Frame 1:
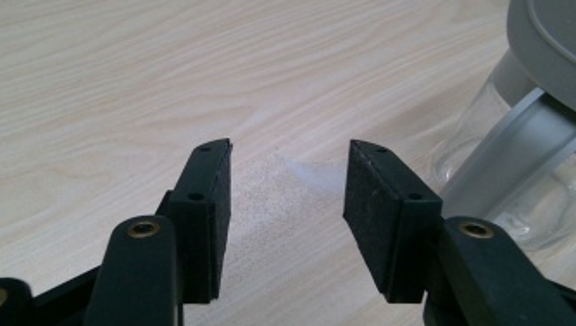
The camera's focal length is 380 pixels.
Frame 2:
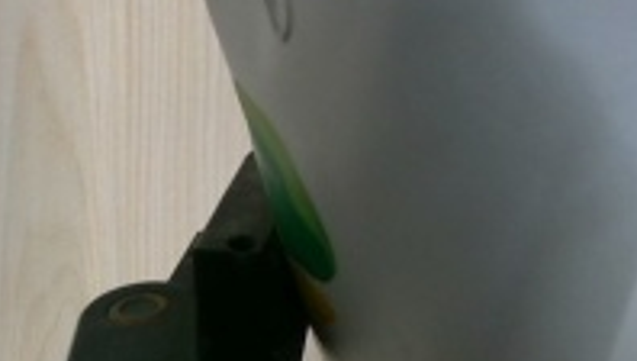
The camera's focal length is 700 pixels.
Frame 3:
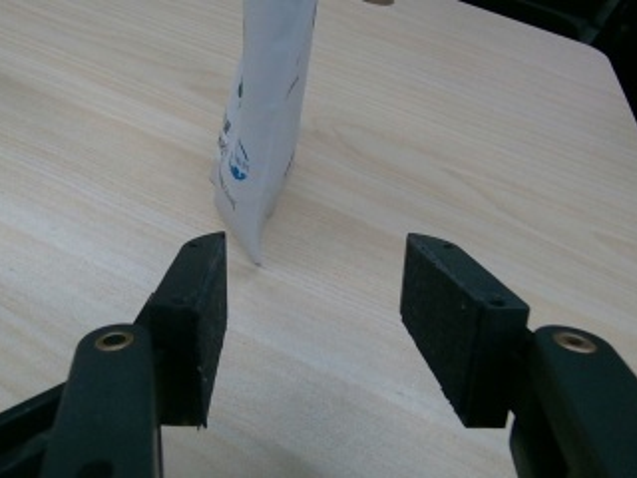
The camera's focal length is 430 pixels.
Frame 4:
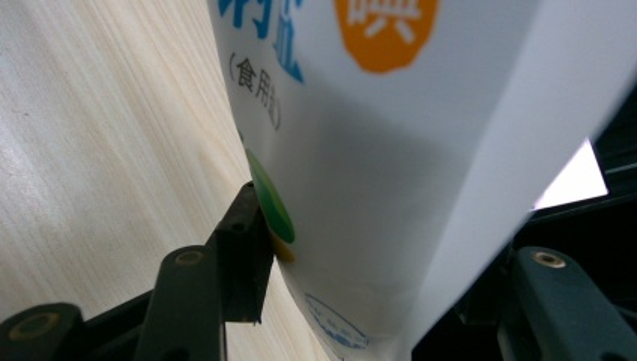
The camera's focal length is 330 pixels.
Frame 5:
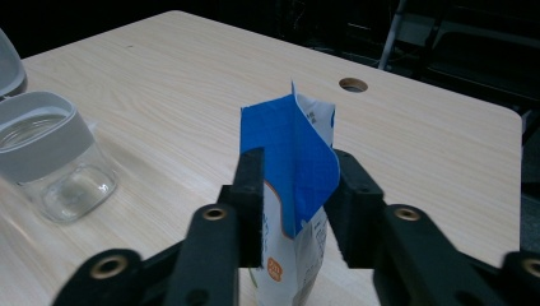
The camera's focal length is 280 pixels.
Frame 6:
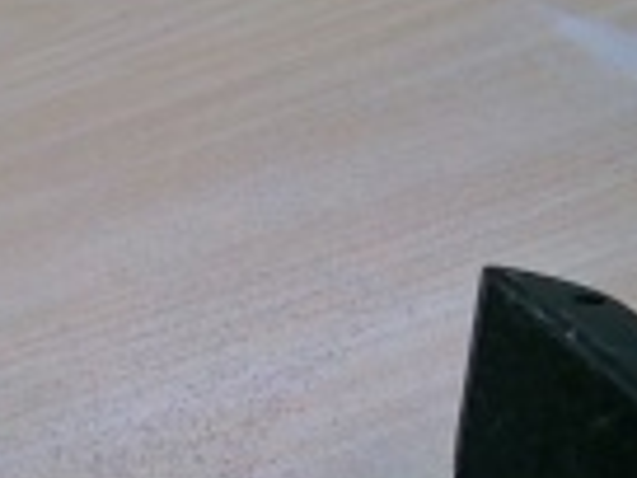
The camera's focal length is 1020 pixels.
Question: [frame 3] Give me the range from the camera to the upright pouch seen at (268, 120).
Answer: 130 millimeters or so.

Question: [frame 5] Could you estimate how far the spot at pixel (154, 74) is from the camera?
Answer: It's about 491 millimeters away.

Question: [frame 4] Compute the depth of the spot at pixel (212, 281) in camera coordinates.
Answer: The depth is 62 millimeters.

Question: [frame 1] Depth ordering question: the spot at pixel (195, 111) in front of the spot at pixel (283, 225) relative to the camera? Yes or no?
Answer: No.

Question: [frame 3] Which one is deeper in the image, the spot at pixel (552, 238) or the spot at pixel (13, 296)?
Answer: The spot at pixel (552, 238) is the farther one.

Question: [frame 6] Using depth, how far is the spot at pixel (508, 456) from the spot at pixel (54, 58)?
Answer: The distance is about 127 millimeters.

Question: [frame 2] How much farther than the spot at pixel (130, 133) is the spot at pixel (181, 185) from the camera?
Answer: Roughly 43 millimeters farther from the camera.

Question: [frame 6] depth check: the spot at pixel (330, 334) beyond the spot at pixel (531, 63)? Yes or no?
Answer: No.

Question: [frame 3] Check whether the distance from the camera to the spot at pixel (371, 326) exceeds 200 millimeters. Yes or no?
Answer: No.

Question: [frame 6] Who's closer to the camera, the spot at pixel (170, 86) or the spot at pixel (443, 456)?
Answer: The spot at pixel (443, 456) is the nearer one.

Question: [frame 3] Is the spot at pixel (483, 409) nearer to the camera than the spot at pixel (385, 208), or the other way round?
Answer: The spot at pixel (483, 409) is closer to the camera.

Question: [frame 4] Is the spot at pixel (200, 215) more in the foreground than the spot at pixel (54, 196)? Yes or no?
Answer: No.

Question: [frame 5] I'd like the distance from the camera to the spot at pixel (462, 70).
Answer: 981 millimeters from the camera.

